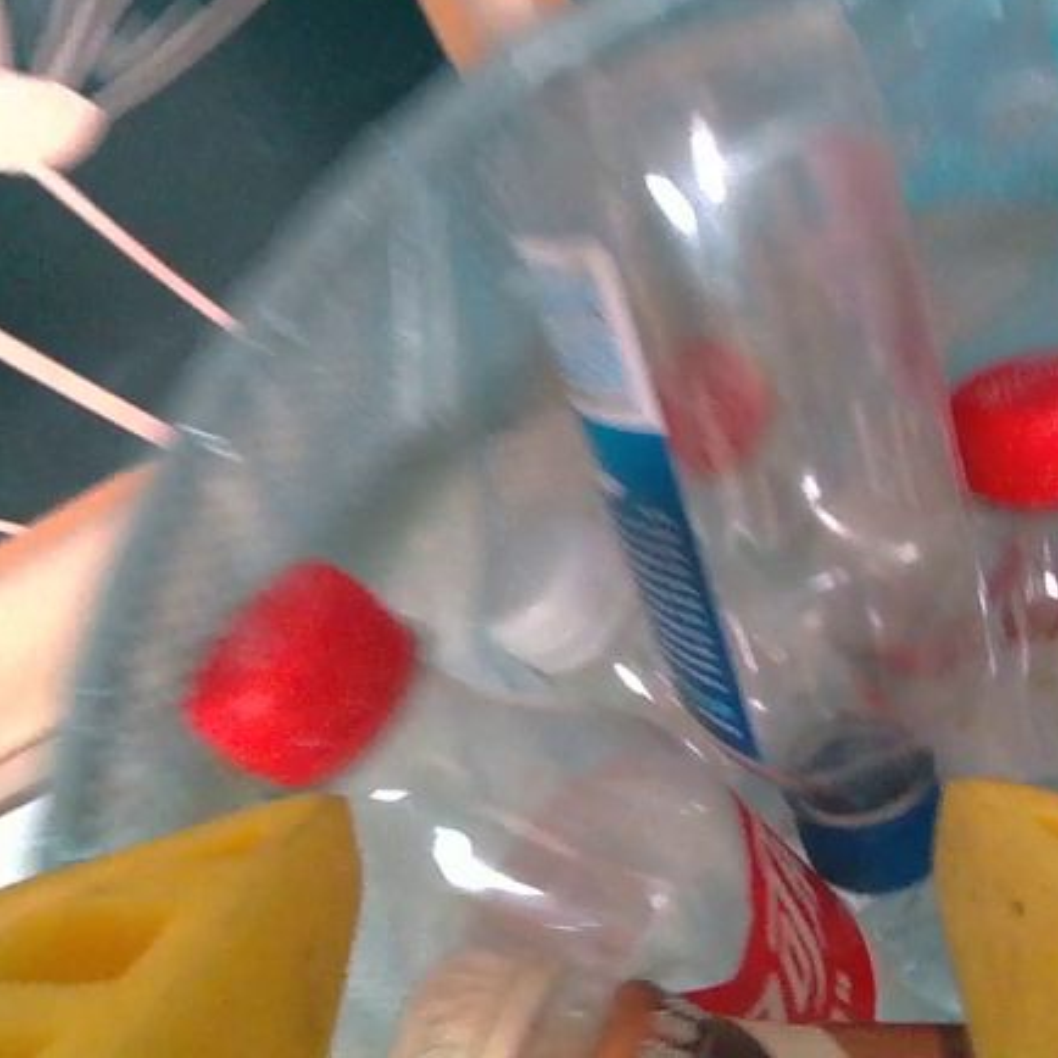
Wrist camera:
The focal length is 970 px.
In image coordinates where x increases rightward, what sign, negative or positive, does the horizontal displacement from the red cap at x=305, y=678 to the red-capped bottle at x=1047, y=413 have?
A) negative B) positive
B
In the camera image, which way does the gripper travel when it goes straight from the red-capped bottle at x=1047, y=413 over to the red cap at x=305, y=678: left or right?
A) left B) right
A
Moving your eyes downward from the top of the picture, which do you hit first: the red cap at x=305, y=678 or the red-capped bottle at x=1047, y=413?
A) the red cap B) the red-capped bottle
B
